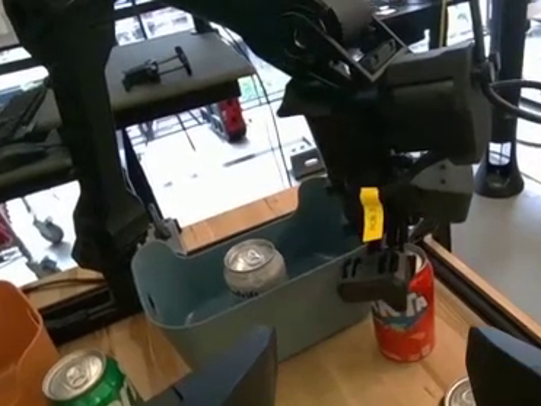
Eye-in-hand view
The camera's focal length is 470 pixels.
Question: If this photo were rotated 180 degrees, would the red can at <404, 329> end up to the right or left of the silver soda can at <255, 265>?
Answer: left

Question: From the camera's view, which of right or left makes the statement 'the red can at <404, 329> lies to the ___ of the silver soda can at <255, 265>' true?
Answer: right

